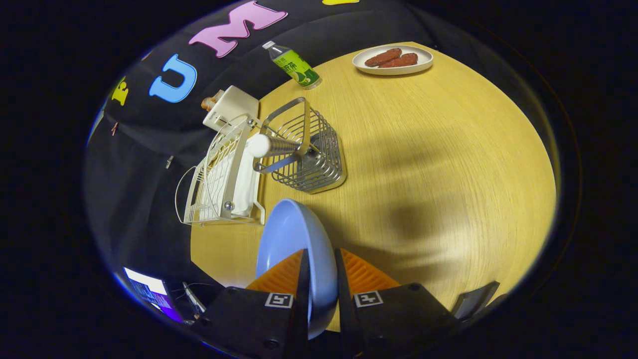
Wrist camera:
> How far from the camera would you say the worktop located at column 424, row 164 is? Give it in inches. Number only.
7.1
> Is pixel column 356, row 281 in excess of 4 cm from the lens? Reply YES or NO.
YES
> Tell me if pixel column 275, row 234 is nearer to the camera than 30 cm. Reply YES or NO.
YES
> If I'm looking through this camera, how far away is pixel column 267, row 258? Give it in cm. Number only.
22.4
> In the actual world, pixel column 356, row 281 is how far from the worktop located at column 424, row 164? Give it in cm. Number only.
17.7
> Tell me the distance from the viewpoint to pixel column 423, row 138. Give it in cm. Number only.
18.7
